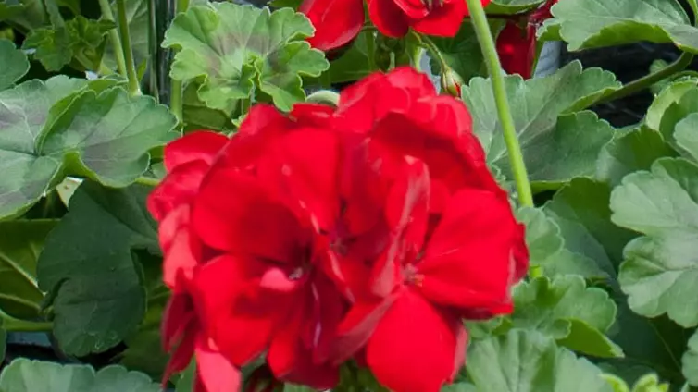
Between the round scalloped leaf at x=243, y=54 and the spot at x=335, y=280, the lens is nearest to the spot at x=335, y=280.
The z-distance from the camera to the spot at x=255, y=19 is twenty-eight inches.
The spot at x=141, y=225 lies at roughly twenty-seven inches from the camera.
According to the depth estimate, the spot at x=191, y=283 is nineteen inches from the camera.
